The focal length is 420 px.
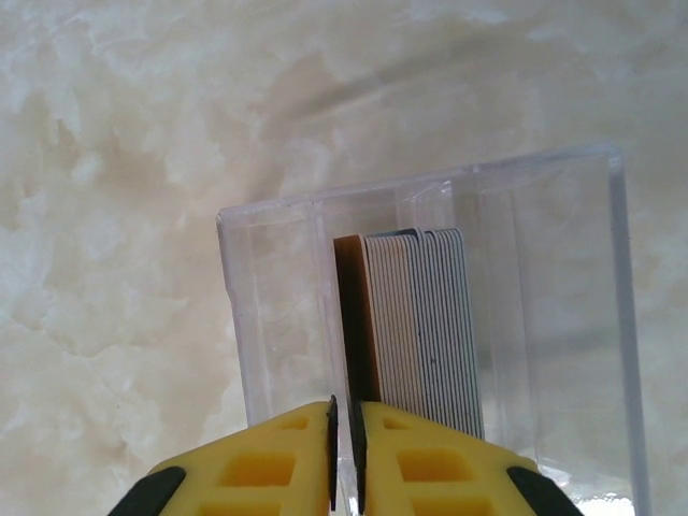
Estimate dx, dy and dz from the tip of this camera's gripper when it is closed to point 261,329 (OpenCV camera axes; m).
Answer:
(-0.034, -0.008, 0.080)

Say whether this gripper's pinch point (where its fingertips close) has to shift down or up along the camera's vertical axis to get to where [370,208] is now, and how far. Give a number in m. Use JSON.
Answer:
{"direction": "up", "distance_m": 0.056}

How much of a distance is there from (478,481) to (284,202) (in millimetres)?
128

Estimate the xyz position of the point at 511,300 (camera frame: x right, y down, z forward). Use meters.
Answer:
(0.059, 0.013, 0.149)

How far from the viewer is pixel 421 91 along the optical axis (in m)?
0.151

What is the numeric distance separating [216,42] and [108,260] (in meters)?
0.106

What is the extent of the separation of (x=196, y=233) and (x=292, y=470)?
0.133 m

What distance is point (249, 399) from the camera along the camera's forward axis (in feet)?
0.581

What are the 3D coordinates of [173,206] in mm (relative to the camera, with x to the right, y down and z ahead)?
(-73, -24, 180)

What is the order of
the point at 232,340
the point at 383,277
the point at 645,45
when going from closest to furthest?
the point at 383,277 → the point at 645,45 → the point at 232,340

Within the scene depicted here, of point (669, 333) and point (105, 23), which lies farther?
point (105, 23)

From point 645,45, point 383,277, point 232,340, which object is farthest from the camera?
point 232,340

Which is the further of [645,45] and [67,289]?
[67,289]

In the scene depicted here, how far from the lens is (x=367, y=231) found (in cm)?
16.0

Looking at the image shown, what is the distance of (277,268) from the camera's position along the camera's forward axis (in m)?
0.170

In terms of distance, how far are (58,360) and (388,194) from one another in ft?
0.577

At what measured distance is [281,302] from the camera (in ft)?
0.559

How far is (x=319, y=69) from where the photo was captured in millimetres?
160

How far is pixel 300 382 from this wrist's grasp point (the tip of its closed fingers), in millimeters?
81

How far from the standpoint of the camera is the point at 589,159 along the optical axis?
0.140 m

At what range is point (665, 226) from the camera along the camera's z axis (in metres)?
0.136

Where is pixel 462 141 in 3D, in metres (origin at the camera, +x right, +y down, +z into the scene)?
(0.042, -0.043, 0.149)

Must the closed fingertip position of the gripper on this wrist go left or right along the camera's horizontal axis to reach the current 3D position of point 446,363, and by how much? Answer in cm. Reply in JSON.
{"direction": "right", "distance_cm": 2.2}

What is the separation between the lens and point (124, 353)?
19.2cm

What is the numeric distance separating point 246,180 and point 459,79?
0.089m

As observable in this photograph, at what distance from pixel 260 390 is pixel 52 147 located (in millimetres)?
147

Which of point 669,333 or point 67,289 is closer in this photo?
point 669,333
